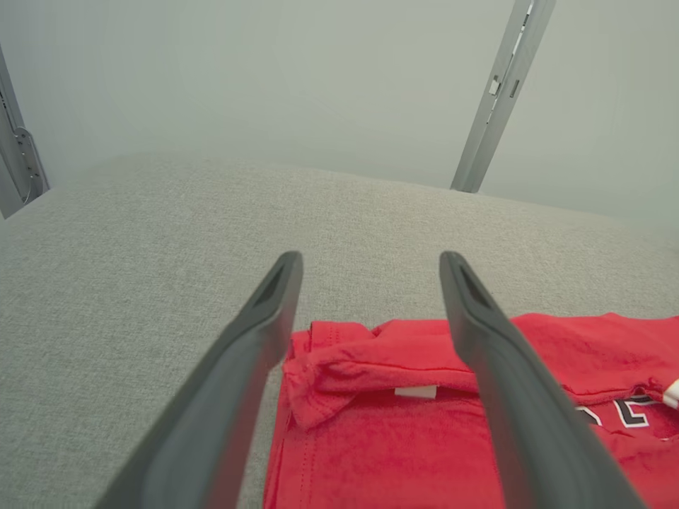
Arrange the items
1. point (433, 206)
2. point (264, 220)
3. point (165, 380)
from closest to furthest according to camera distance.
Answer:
1. point (165, 380)
2. point (264, 220)
3. point (433, 206)

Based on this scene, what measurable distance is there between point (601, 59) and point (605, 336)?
2.247ft

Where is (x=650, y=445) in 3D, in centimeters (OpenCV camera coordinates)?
(20.3, 12.6, 20.9)

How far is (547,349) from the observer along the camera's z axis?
0.25m

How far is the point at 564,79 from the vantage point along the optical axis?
2.195 ft

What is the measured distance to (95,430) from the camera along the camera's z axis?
0.19 meters

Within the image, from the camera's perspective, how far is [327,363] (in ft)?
0.62

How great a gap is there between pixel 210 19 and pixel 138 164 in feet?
1.20

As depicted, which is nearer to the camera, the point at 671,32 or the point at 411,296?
the point at 411,296

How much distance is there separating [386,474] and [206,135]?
75.4cm

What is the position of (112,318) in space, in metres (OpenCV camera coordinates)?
(-0.159, 0.045, 0.246)

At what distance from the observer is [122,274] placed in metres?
0.28

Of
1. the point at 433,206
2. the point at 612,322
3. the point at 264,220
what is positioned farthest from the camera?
the point at 433,206

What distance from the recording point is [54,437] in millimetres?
188

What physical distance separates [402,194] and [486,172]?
44.7 centimetres

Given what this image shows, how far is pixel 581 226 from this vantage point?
18.16 inches

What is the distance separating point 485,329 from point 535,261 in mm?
339

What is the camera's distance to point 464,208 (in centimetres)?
45.4

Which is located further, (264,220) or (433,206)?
(433,206)

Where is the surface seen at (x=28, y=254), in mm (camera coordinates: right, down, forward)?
(-260, 0, 290)

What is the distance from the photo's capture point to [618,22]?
0.60 meters

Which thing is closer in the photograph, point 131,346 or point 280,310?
point 280,310

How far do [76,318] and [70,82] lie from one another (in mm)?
699
